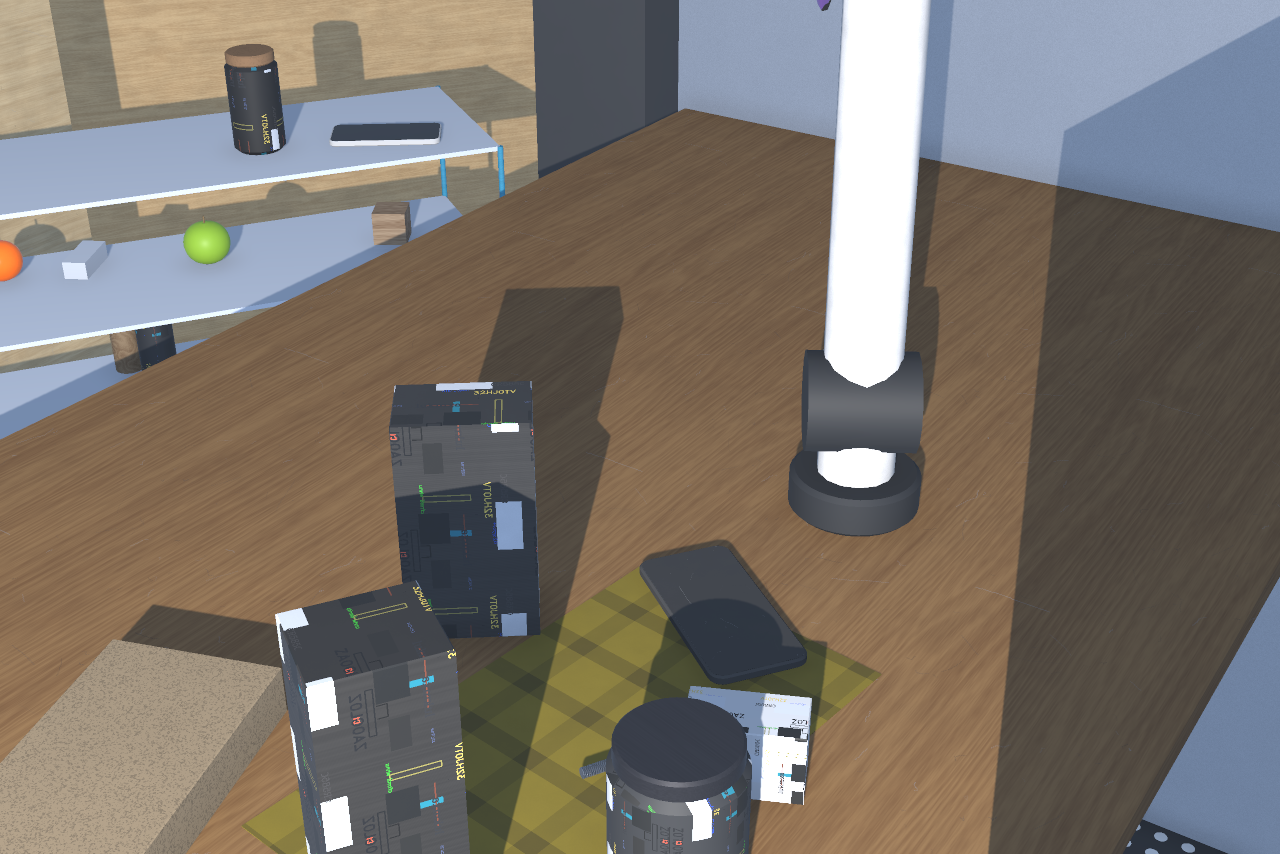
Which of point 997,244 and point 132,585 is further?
point 997,244

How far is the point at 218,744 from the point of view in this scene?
3.349 feet

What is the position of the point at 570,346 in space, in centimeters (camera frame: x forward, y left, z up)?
(160.8, 7.0, 8.1)

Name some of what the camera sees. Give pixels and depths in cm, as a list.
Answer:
- phone (722,615): 119.3 cm

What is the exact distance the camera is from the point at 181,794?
0.980 meters

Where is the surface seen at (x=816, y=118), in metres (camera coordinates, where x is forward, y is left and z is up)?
(2.160, -0.239, 0.418)

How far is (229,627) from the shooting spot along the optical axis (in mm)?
1195

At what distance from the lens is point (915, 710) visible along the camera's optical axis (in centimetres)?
111.0

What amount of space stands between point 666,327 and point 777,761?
71.1 centimetres

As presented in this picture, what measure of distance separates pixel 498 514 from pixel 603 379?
43.3 centimetres

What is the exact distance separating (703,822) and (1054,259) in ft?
3.528

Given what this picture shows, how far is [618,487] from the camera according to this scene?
53.93 inches

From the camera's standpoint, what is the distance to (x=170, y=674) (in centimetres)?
108.3

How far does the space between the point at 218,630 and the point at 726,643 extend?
0.379m

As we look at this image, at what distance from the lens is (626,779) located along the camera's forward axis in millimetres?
912

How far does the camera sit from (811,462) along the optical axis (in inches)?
52.67

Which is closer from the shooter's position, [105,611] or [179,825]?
[179,825]

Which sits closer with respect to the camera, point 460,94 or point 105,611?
point 105,611
